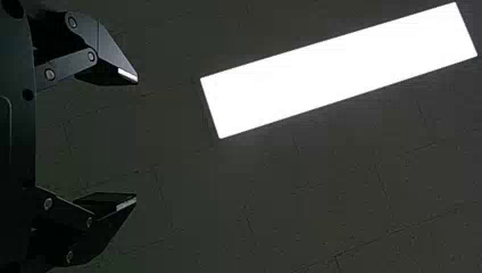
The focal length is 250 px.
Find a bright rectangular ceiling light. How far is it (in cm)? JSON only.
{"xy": [268, 90], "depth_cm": 105.3}
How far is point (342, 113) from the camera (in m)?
1.06
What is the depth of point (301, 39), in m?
1.08
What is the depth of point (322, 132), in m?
1.05
